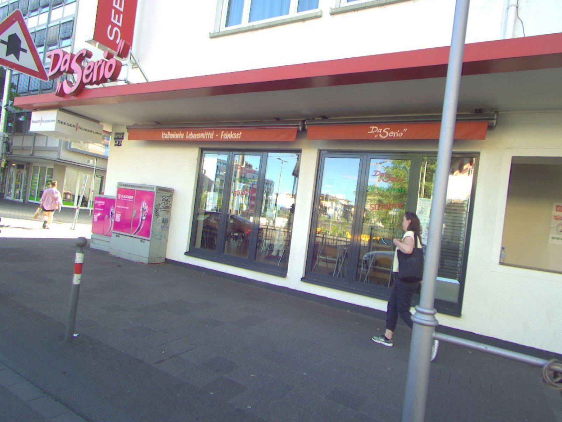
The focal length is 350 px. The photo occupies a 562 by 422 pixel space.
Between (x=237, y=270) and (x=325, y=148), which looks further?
(x=237, y=270)

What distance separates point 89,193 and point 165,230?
873 inches

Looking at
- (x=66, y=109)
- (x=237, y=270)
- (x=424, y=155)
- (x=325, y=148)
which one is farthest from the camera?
(x=66, y=109)

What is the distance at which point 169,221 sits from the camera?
27.1 feet

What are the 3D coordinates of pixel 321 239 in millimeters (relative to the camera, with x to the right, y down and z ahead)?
(826, 555, 6946)

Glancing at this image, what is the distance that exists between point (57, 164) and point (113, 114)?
736 inches

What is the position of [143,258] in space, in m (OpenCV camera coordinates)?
(-3.12, 1.04, 7.90)

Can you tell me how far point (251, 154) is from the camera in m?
7.29

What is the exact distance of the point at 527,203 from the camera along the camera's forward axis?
254 inches

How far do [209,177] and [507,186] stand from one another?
6.07 meters

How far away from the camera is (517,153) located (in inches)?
193

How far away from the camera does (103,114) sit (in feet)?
28.3

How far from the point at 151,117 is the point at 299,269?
4904 mm

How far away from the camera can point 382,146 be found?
587cm

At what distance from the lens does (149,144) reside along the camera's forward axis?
29.1ft

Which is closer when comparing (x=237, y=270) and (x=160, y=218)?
(x=237, y=270)

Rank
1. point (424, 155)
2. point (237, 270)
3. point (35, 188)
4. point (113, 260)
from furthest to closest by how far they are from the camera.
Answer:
point (35, 188)
point (113, 260)
point (237, 270)
point (424, 155)

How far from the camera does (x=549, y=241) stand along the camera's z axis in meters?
6.19

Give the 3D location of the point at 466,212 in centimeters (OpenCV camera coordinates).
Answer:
(289, 3, 532)

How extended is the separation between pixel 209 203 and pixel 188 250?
1172mm

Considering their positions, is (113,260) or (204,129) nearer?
(204,129)

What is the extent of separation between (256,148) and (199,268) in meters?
2.81

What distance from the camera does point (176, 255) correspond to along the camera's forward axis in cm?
811
